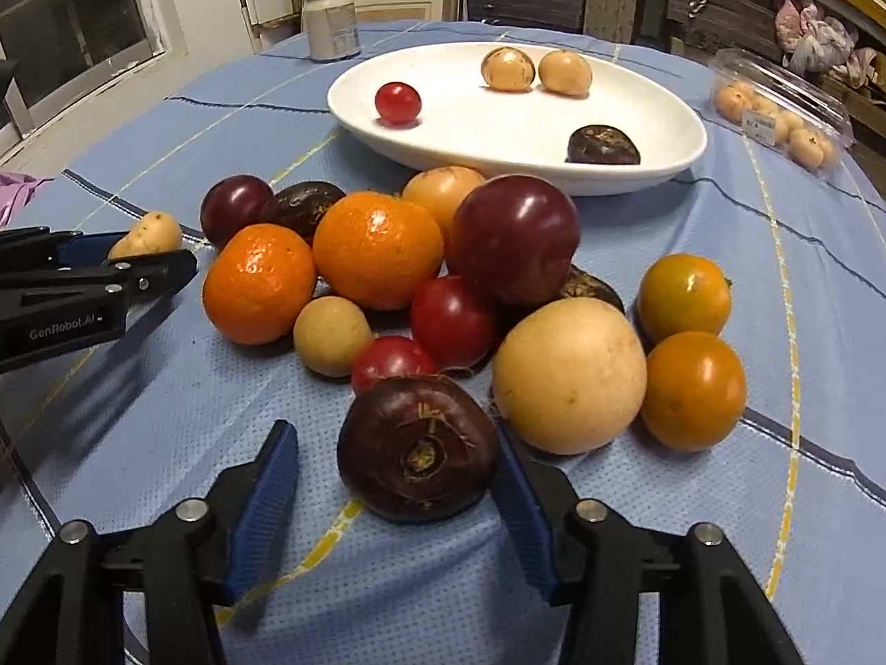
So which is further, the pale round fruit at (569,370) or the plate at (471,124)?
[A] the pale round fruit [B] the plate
[B]
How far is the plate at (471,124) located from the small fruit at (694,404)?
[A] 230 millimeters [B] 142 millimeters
[A]
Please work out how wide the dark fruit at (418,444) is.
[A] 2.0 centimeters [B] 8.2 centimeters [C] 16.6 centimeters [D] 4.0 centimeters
[D]
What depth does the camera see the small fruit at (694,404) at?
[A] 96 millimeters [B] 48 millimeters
[A]
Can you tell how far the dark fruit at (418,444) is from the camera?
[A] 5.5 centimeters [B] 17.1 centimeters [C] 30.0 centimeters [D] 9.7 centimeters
[D]
